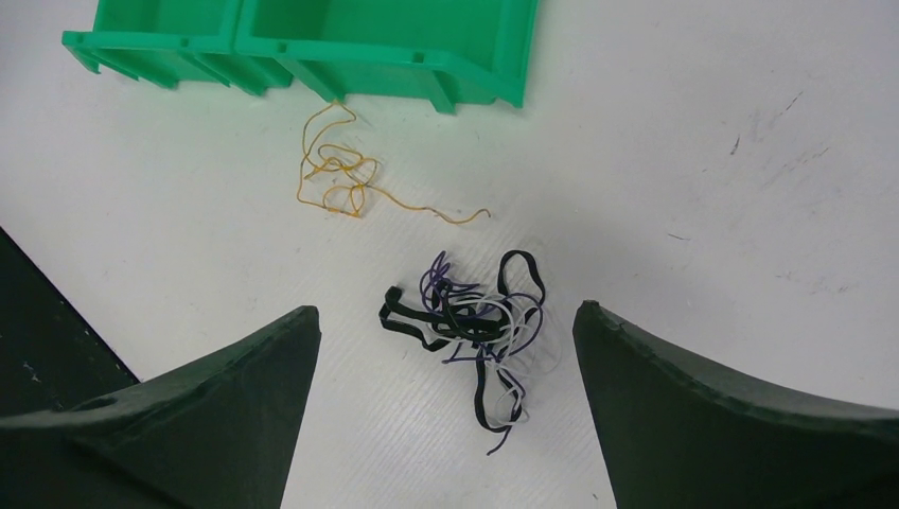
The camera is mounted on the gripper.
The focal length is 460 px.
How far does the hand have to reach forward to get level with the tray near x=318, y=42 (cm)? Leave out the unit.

19.1

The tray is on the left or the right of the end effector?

left

